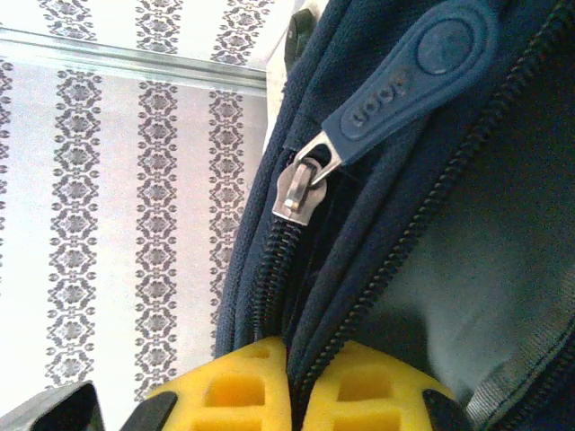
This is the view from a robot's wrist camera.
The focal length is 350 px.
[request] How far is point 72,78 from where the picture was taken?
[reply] 629 millimetres.
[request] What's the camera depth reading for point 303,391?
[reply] 65 millimetres.
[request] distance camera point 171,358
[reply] 633 millimetres.
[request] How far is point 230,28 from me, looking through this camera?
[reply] 600 millimetres.
